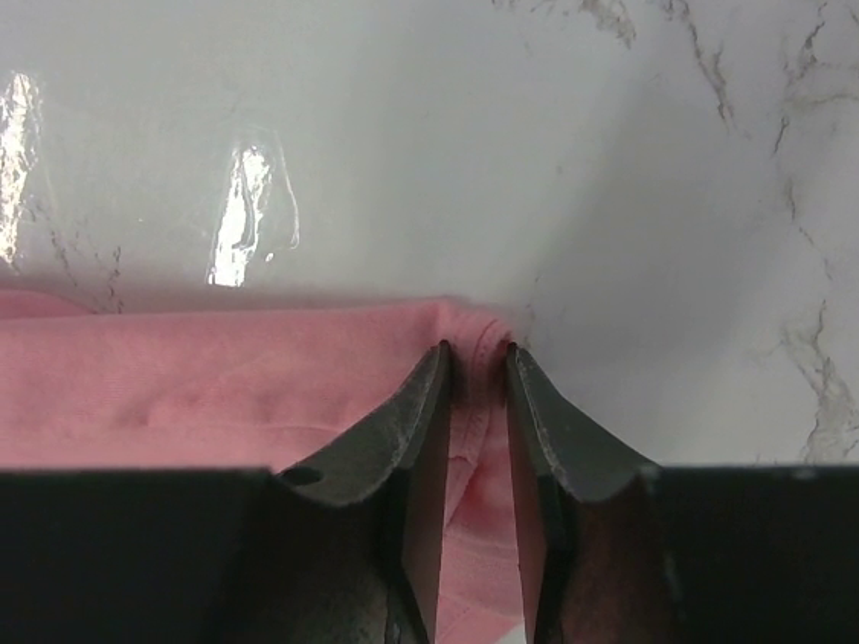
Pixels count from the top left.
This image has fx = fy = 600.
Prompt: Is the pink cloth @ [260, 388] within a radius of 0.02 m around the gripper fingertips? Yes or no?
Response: no

